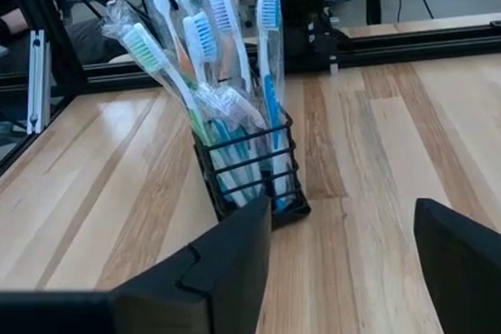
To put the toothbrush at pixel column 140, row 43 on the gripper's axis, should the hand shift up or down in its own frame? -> up
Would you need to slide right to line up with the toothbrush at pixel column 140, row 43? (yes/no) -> no
